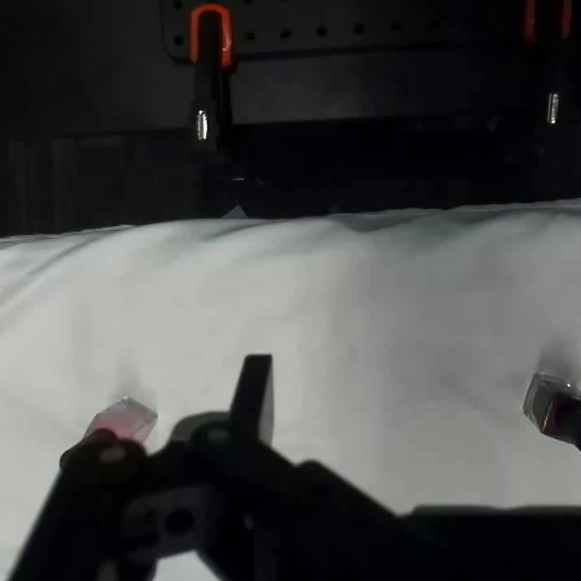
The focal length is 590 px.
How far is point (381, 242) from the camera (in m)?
0.376
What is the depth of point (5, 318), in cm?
40.3
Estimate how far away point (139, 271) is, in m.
0.393
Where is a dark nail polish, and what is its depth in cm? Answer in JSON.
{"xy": [548, 407], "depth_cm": 34.2}
